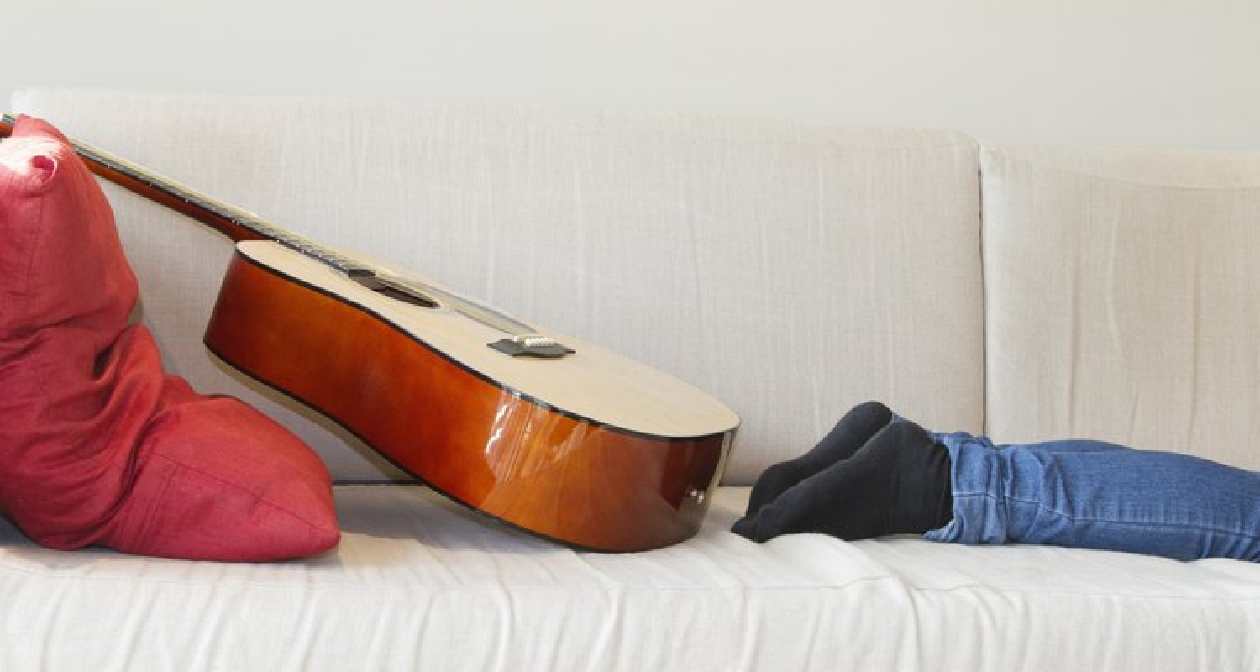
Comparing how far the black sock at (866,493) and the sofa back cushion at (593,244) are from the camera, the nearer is the black sock.
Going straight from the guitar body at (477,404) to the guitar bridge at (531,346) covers 0.5 ft.
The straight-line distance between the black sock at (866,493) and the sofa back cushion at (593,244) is 1.6 ft.
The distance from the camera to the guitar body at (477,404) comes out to 6.3 ft.
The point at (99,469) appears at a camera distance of 5.9 ft.
